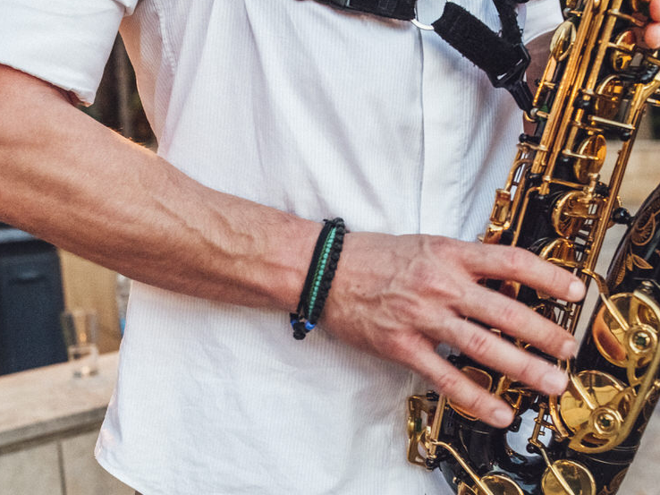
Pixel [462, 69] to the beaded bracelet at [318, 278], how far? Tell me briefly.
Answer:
distance from pixel [462, 69] to the beaded bracelet at [318, 278] is roughly 181 mm
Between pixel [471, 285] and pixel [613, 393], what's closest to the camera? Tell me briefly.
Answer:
In the depth comparison of pixel [471, 285] and pixel [613, 393], the closer one is pixel [471, 285].
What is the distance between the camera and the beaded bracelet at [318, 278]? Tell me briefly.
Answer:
The beaded bracelet at [318, 278] appears at a camera distance of 688 mm.
